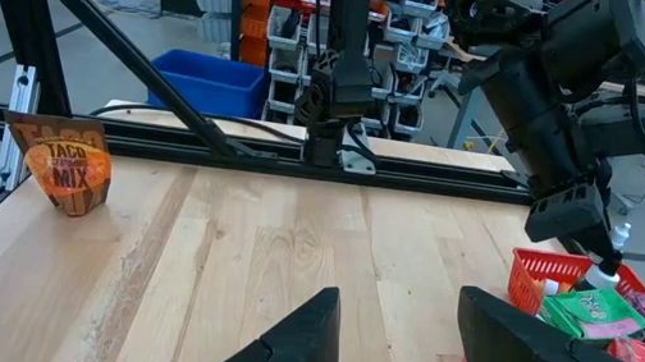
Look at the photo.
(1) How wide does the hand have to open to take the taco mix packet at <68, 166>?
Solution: Just about 3.3in.
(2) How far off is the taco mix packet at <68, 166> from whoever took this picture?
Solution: Looks like 16.8in.
